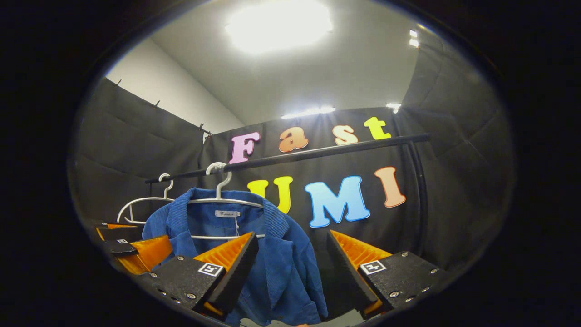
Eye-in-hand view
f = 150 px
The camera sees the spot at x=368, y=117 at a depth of 103.1 centimetres.
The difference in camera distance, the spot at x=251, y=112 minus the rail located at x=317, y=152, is 244.5 centimetres.
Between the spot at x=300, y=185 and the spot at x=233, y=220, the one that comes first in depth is the spot at x=233, y=220.
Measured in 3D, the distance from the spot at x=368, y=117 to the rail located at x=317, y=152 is 107.3 centimetres.
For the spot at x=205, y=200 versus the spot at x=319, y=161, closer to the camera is the spot at x=205, y=200.
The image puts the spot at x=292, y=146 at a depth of 103.3 centimetres.
